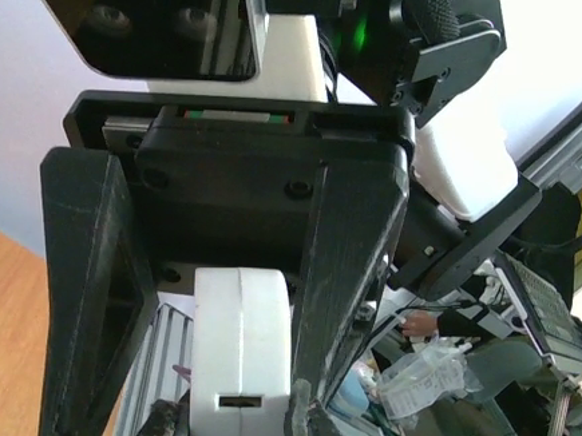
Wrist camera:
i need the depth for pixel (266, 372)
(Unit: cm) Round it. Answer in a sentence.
Pixel (266, 372) sits about 8 centimeters away.
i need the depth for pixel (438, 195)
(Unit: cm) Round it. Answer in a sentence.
Pixel (438, 195) sits about 42 centimeters away.
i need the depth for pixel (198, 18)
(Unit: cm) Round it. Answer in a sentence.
Pixel (198, 18) sits about 10 centimeters away.
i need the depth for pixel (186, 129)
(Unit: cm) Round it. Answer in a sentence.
Pixel (186, 129) sits about 14 centimeters away.
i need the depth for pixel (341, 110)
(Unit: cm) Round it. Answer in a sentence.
Pixel (341, 110) sits about 15 centimeters away.
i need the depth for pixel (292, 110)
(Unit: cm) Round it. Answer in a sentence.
Pixel (292, 110) sits about 15 centimeters away.
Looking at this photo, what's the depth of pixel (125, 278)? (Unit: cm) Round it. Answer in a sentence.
Pixel (125, 278) sits about 16 centimeters away.
